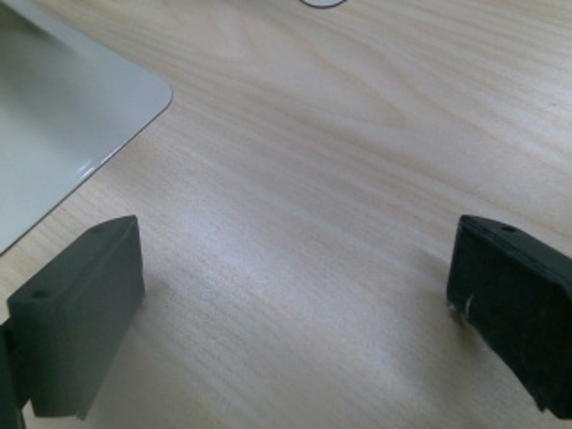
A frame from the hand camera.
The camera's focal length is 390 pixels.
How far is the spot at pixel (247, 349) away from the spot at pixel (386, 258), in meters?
about 0.045 meters
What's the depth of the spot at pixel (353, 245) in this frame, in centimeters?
about 11.1 centimeters
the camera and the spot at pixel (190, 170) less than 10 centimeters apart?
no
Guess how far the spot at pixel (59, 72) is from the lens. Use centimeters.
about 13.7 centimeters
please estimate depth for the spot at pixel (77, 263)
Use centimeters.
about 6.8 centimeters
